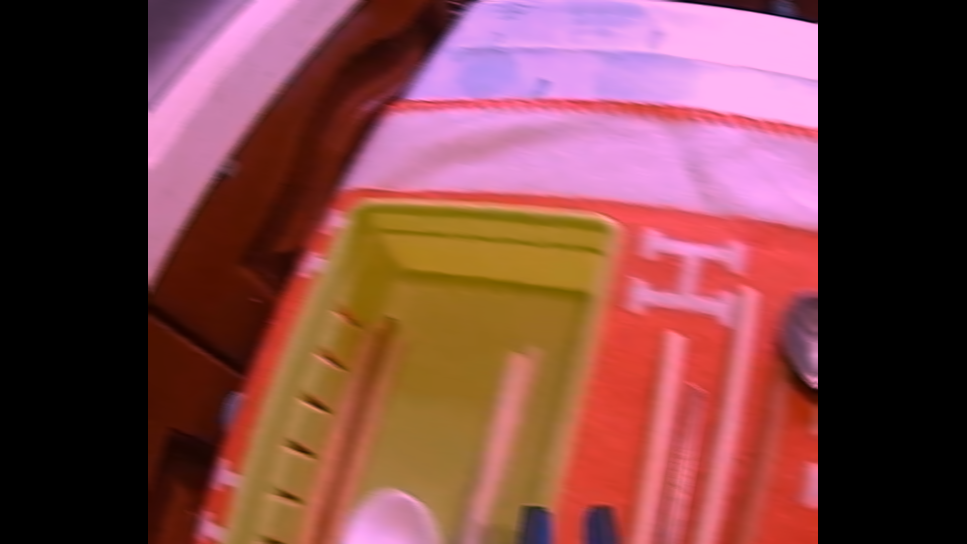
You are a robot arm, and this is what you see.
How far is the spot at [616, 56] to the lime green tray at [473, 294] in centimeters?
19.6

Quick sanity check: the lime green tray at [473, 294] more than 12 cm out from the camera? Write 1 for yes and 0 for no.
1

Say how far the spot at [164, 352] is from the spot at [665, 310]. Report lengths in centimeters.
26.8

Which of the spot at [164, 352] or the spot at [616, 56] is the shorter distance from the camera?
spot at [164, 352]

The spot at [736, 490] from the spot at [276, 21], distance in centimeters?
33.7

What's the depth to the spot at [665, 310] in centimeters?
22.0

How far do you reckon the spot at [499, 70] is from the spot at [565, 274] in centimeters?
18.4

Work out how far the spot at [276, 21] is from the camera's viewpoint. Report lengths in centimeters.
28.2

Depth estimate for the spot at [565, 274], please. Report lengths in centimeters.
22.9

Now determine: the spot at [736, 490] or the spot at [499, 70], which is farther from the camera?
spot at [499, 70]

